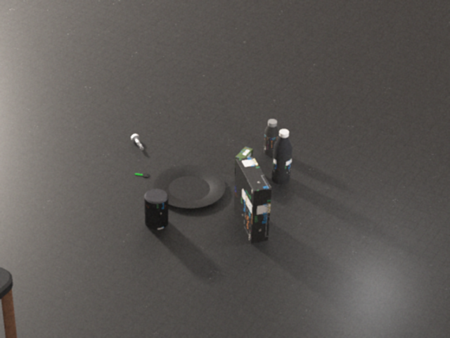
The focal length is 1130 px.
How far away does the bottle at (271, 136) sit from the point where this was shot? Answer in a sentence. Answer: The range from the camera to the bottle at (271, 136) is 3.8 m.
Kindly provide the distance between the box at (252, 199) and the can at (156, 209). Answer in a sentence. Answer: The can at (156, 209) lies at a distance from the box at (252, 199) of about 0.3 m.
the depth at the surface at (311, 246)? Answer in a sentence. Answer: In this image, the depth of the surface at (311, 246) is roughly 3.5 m.
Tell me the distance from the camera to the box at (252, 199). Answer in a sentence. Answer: The box at (252, 199) lies at roughly 3.4 m from the camera.
